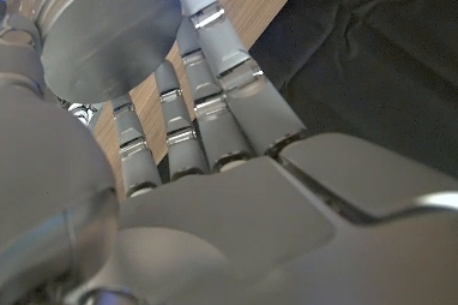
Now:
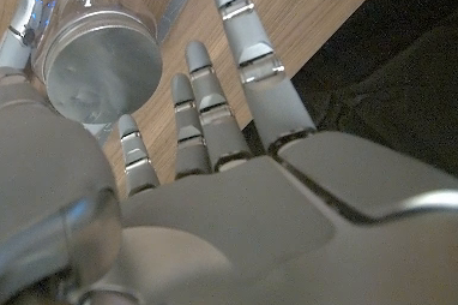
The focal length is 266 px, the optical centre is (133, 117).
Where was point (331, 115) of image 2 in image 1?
[343, 32]
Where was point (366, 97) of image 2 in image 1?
[383, 6]
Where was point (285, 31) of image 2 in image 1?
out of view
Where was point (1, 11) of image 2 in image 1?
out of view
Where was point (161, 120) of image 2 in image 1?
hidden
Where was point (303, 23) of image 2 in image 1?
out of view
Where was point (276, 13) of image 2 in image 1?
out of view
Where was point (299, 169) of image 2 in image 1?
on the gripper
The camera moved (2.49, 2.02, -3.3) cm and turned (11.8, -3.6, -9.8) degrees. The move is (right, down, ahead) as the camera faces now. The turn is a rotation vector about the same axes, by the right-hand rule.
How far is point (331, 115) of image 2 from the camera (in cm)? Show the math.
In image 1: (343, 32)
Lens distortion: small, but non-square pixels can throw off triangulation
Depth by eye: about 35.1 cm
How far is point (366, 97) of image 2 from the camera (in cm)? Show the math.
In image 1: (383, 6)
Lens distortion: small, but non-square pixels can throw off triangulation
Depth by eye: about 32.6 cm
